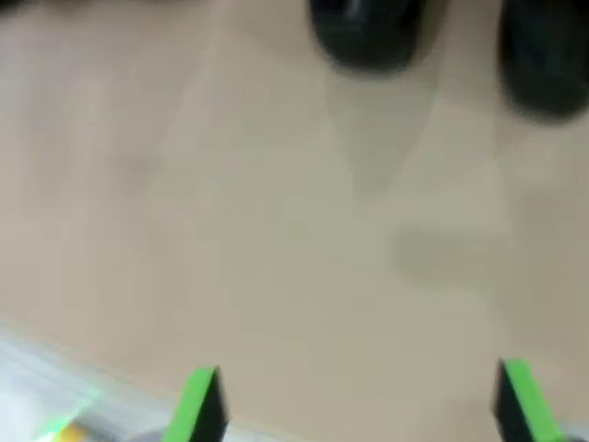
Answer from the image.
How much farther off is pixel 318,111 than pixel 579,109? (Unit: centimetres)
10.2 cm.
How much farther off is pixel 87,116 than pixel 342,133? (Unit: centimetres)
7.1 cm.
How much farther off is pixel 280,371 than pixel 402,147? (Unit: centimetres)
5.4 cm.
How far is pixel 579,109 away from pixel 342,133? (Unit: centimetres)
16.5 cm.
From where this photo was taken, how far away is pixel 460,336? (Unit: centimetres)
35.0 cm.
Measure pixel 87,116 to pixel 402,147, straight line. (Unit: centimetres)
28.0 cm.
